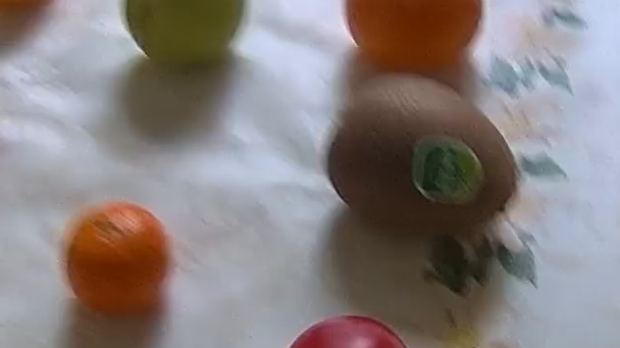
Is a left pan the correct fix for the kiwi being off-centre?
no
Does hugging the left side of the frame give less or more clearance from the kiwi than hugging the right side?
more
